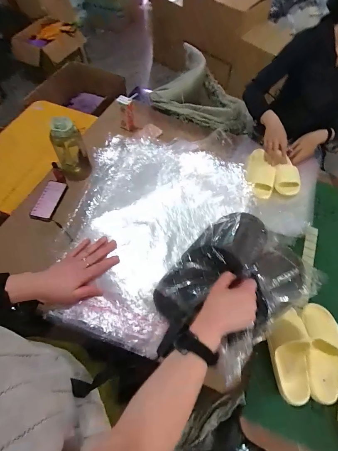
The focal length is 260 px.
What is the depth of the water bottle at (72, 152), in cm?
94.7
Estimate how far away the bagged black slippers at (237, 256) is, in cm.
49.6
